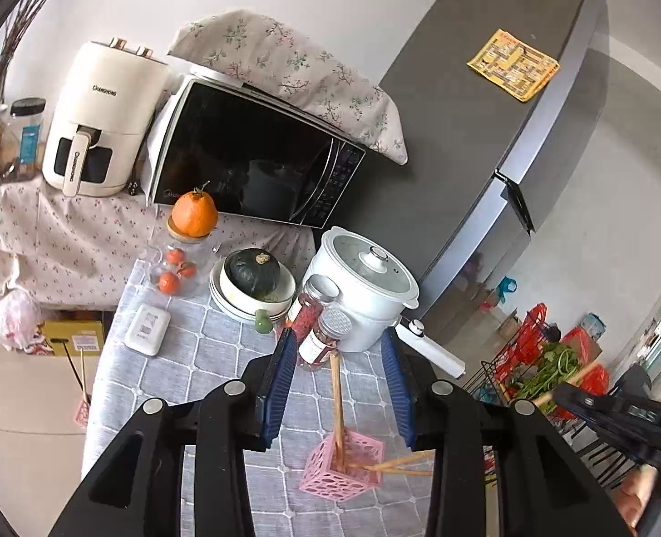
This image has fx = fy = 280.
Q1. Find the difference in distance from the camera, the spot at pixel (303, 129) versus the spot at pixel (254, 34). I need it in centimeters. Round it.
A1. 21

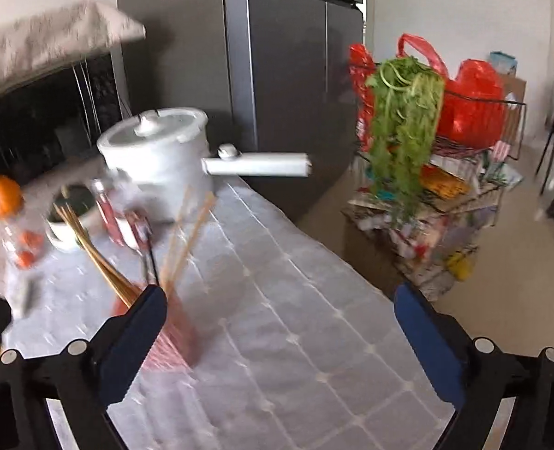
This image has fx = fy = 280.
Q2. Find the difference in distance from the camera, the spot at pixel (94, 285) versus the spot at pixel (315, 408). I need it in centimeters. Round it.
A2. 15

